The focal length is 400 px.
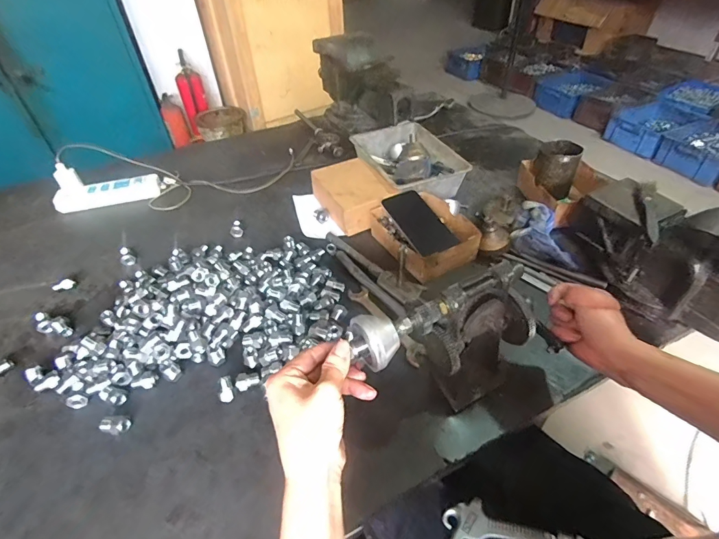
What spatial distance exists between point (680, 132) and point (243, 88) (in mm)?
2335

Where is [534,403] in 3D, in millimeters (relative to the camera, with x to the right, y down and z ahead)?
(222, 170, 502)

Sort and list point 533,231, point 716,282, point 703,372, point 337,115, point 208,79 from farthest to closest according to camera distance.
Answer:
point 208,79
point 337,115
point 533,231
point 716,282
point 703,372

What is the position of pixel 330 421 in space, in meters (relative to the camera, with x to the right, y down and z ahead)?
(-0.023, 0.120, 0.313)

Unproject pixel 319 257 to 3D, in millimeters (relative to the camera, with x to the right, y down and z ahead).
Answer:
(-72, -21, 709)

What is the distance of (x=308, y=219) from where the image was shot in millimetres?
805

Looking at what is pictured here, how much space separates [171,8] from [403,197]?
221.2 cm

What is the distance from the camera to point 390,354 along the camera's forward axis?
0.365m

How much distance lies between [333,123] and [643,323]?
894 mm

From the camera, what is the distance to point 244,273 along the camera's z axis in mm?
658

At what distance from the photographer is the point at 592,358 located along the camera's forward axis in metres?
0.443

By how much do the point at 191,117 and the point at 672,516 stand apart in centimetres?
286.7

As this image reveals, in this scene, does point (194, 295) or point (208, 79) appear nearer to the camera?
point (194, 295)

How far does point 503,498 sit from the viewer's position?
0.556m

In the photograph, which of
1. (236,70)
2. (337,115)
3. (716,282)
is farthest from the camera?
(236,70)

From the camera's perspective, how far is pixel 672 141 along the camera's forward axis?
205.9 cm

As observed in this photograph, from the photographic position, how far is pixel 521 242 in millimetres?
678

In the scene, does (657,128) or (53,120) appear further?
(657,128)

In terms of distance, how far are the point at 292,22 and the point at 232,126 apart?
0.643 m

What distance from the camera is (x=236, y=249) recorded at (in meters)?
0.731

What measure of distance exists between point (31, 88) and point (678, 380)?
2275 millimetres

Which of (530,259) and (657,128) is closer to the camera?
(530,259)

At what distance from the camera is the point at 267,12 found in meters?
1.986
